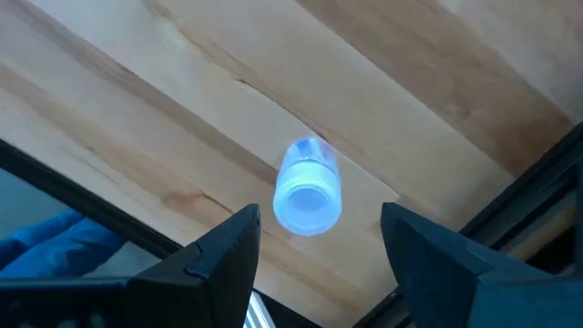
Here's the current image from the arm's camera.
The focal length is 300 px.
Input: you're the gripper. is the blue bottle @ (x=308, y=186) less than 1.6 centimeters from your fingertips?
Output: nope
